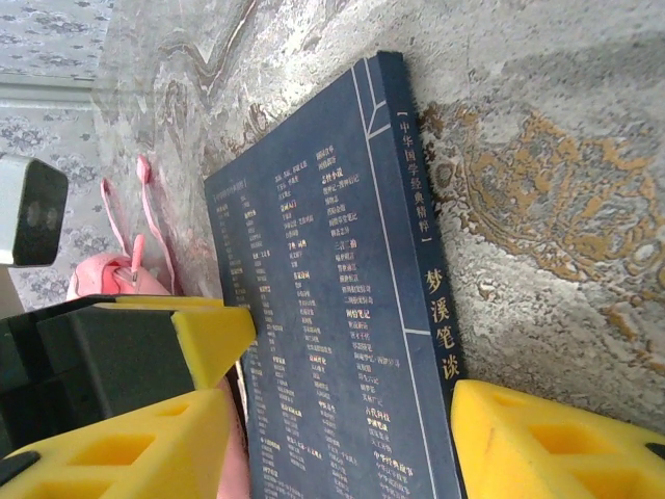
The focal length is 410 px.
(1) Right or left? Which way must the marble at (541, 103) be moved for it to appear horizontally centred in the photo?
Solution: left
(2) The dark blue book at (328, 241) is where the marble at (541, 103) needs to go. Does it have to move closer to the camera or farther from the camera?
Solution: farther
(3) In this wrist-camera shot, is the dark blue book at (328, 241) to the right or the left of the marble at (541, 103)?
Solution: left
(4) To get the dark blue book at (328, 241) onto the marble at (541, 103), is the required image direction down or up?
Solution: up
